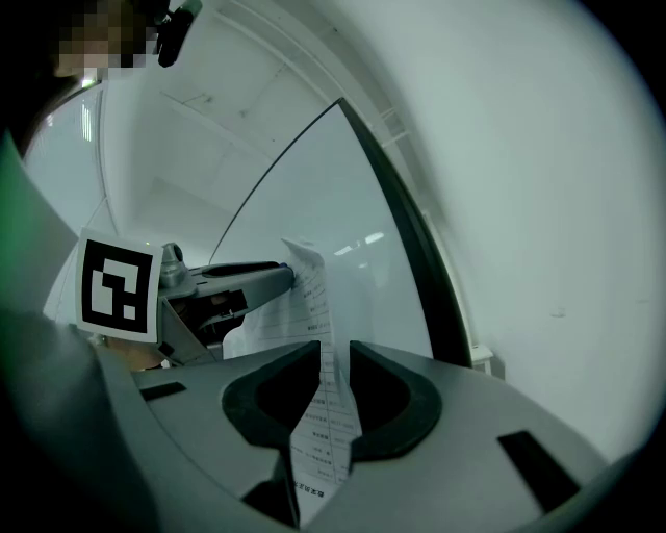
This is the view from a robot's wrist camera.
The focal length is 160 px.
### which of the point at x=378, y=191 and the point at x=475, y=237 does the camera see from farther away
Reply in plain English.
In terms of distance to the camera, between the point at x=378, y=191 and the point at x=475, y=237 the larger belongs to the point at x=475, y=237.

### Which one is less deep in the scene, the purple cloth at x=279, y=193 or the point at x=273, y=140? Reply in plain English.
There isn't a purple cloth in this view.

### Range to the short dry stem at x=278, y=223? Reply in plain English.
I can't answer that: there isn't a short dry stem in the photo.

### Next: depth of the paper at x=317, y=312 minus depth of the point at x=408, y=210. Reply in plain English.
The front-to-back separation from the point at x=408, y=210 back to the paper at x=317, y=312 is 3.6 cm.

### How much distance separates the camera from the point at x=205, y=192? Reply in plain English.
The estimated depth of the point at x=205, y=192 from the camera is 253.8 cm.

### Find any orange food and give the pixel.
I can't tell, because I don't see any orange food.

